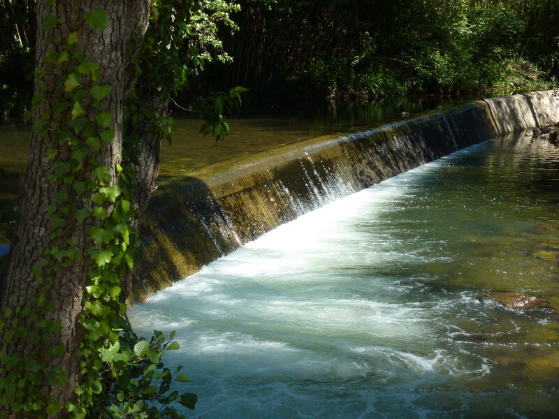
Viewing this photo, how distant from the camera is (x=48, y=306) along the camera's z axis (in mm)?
2746

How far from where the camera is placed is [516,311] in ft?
16.9

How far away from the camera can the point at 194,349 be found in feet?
14.8

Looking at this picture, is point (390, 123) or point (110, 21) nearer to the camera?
point (110, 21)

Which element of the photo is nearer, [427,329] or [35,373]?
[35,373]

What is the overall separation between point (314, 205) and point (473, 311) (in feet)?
11.1

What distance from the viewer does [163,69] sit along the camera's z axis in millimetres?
3180

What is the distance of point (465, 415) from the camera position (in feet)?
12.4

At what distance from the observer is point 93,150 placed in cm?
272

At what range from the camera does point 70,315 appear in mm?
2797

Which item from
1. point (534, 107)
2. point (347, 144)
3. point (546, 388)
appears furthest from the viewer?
point (534, 107)

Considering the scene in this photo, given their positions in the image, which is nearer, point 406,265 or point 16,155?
point 406,265

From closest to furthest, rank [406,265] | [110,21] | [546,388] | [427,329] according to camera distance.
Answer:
[110,21] < [546,388] < [427,329] < [406,265]

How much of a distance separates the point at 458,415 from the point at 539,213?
488 cm

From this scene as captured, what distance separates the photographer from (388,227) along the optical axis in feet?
24.9

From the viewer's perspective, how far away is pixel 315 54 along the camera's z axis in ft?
61.2

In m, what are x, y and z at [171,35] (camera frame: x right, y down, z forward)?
(-0.45, -0.73, 3.26)

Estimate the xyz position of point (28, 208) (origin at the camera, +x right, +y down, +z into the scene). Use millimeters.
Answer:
(-898, -4, 2773)

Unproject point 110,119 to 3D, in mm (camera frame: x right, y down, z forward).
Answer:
(-587, -311, 2686)

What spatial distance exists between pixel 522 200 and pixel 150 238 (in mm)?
5000

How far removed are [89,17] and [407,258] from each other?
4.32 m

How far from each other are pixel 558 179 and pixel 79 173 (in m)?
8.85

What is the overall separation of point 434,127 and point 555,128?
416cm
